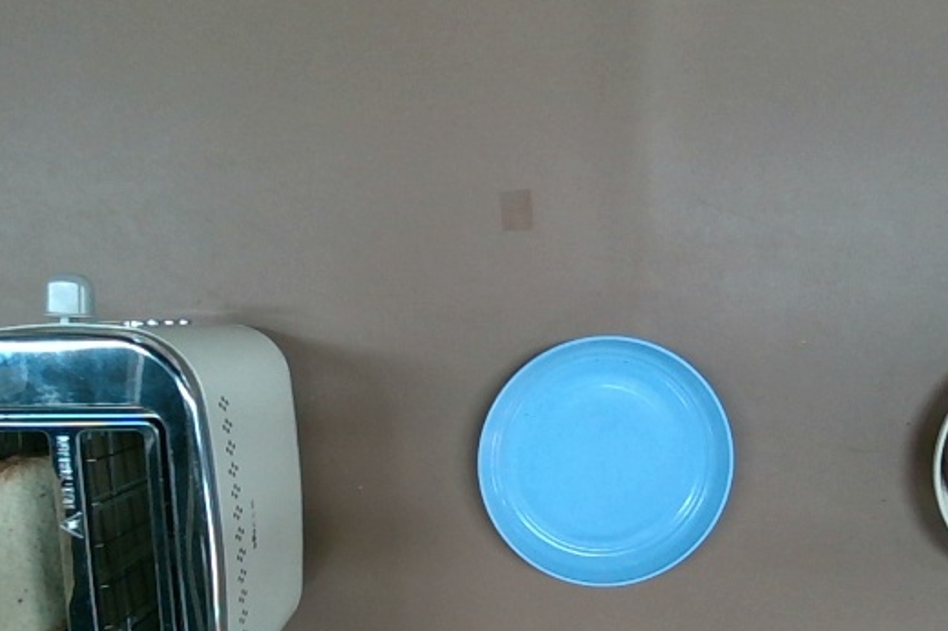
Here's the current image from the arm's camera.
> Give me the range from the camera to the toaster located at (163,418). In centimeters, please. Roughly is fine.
About 38 cm.
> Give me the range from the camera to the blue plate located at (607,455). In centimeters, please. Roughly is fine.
About 56 cm.
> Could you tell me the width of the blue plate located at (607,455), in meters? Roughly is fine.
About 0.20 m.
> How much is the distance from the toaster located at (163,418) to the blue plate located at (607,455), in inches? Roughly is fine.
About 13 in.
